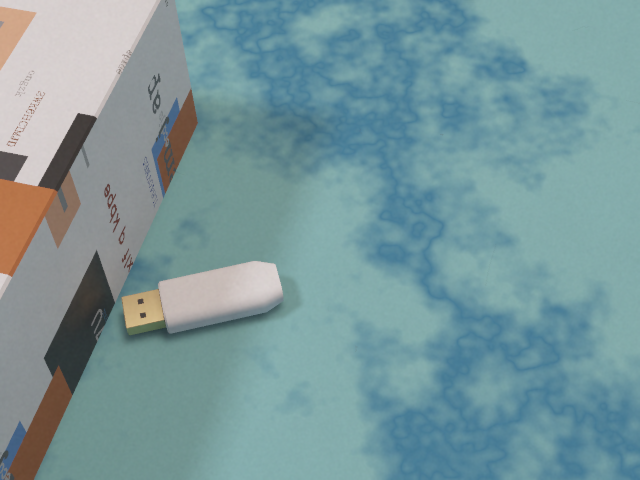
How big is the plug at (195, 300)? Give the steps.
Actual size ≈ 4.9 cm
Edge pixels: (124, 316), (279, 282)
Apparent size = √((279 - 124)² + (316 - 282)²) = 159 px
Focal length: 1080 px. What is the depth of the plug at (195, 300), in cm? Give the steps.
Distance = focal length · actual size / apparent size = 1080 · 4.9 / 159 = 33.3 cm
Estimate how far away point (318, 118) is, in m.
0.387
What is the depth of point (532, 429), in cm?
31.1
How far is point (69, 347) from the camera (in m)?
0.313
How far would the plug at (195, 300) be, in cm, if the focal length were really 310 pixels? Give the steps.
Distance = focal length · actual size / apparent size = 310 · 4.9 / 159 = 9.6 cm
